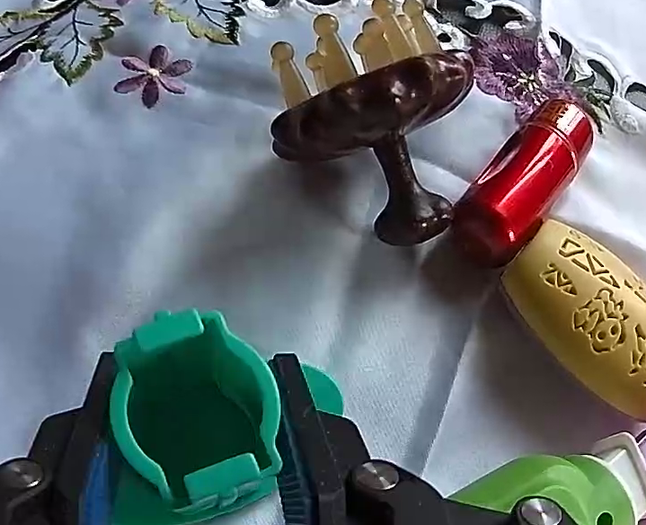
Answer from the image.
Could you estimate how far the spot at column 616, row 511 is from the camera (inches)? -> 4.4 in
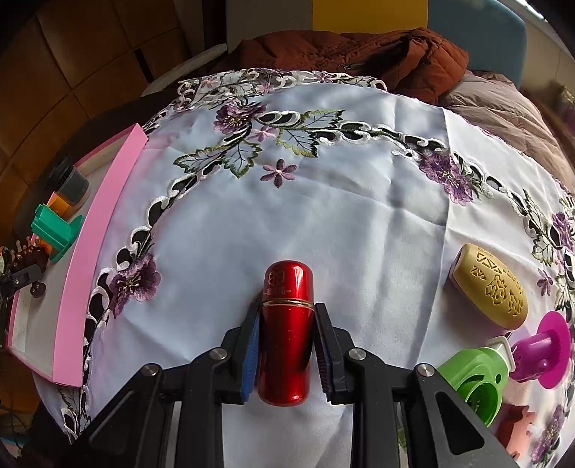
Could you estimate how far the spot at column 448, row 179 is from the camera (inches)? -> 6.4 in
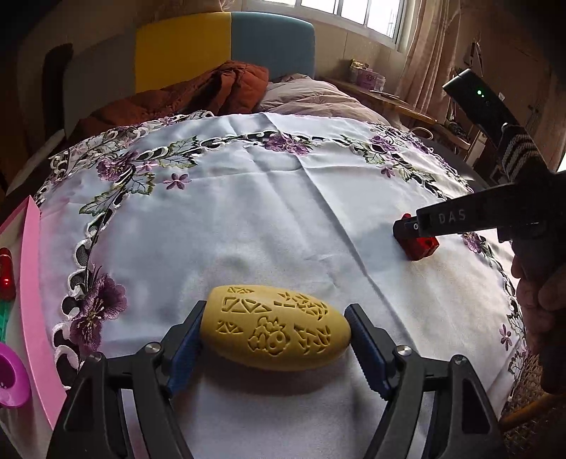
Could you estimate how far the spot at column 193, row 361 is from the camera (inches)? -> 3.2 in
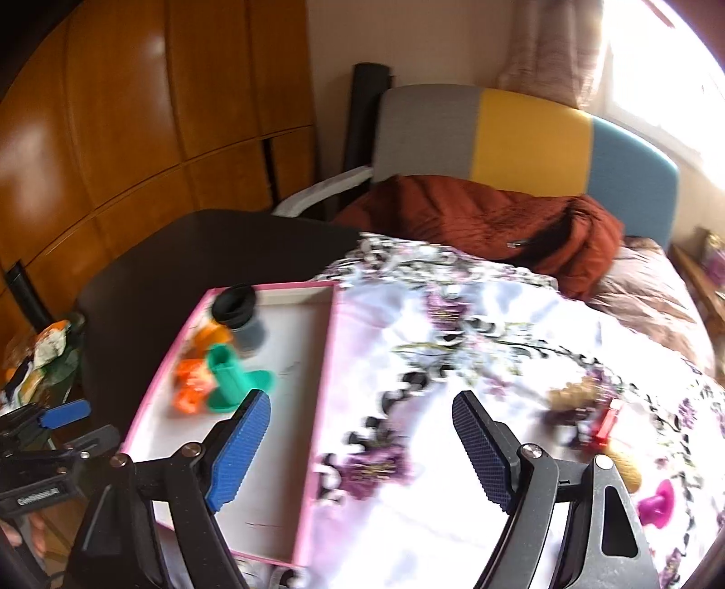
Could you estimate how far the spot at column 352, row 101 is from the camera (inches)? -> 35.8 in
